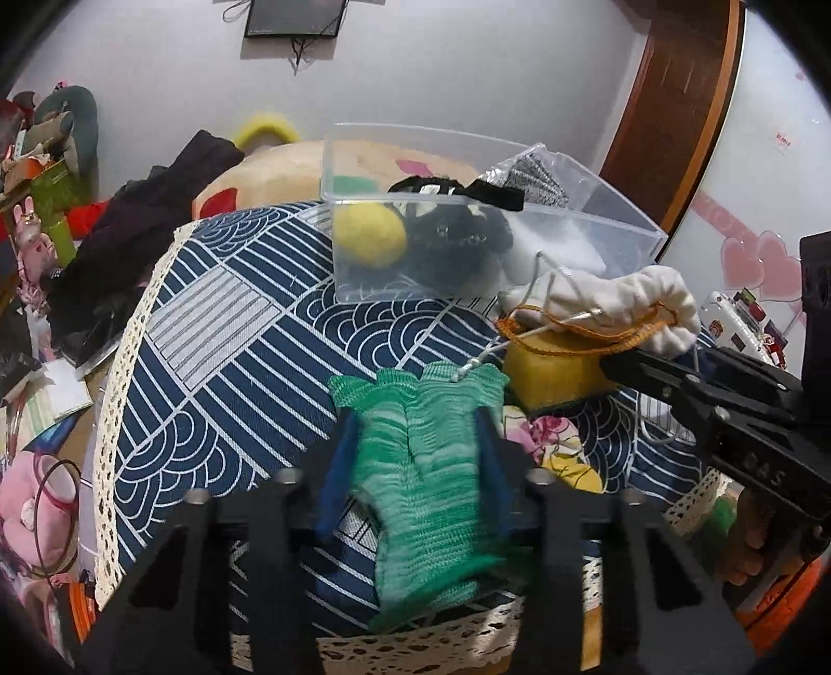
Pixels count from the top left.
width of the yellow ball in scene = 3.7 centimetres
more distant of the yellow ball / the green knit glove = the yellow ball
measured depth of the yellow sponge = 13.4 centimetres
